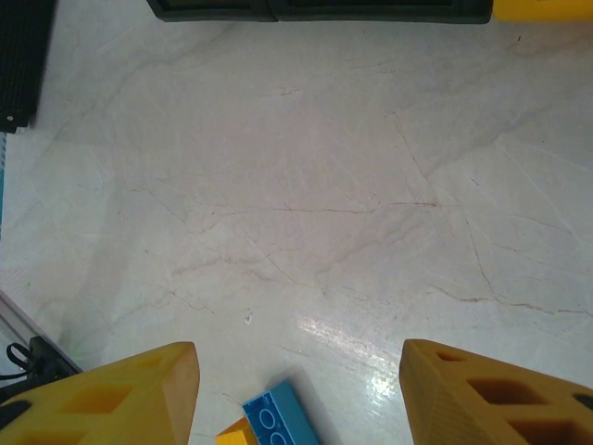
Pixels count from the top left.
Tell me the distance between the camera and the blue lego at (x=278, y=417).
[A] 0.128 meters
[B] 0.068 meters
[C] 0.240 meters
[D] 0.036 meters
C
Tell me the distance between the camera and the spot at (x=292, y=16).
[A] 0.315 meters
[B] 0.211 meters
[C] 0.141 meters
B
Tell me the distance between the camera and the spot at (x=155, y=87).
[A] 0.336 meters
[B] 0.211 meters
A
